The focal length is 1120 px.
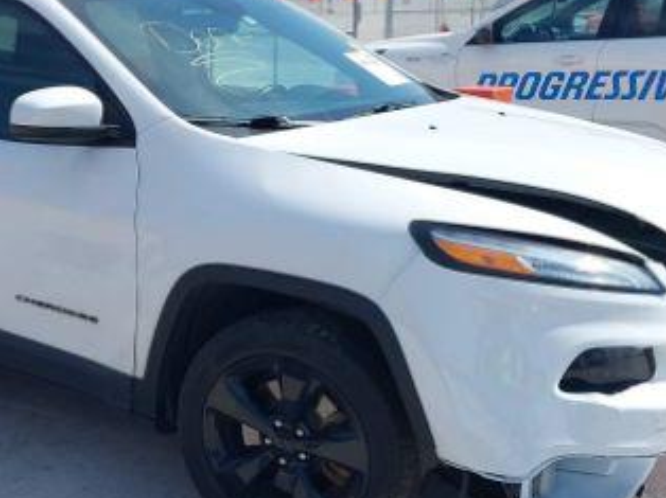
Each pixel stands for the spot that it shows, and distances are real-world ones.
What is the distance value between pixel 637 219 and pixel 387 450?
0.96 metres

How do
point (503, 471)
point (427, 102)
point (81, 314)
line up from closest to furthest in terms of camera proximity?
point (503, 471) < point (81, 314) < point (427, 102)

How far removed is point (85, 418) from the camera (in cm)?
451

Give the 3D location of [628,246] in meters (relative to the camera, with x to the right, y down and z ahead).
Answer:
(0.83, 0.00, 3.28)

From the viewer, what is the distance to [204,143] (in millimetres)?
3466

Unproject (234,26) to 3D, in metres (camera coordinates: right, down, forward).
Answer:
(-0.39, -0.87, 4.38)

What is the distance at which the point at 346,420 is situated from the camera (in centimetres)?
331

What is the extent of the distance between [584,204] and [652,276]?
0.29 meters

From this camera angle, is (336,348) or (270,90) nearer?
(336,348)

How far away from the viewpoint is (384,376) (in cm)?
326

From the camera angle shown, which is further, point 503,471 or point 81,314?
point 81,314

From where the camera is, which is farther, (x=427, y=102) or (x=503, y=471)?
(x=427, y=102)

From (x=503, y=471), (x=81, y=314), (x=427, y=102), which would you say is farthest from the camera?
(x=427, y=102)

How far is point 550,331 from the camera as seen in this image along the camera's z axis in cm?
298

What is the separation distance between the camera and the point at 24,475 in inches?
157

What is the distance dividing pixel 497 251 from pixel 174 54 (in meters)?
1.49

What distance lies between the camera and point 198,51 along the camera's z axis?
4.03m

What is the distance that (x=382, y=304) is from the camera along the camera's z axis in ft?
10.2

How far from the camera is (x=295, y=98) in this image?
160 inches

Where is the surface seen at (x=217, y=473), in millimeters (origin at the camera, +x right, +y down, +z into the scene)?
(-365, 713, 3518)

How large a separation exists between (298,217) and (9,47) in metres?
1.41

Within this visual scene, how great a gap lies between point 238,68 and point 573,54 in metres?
5.45

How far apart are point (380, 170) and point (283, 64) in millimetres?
1096
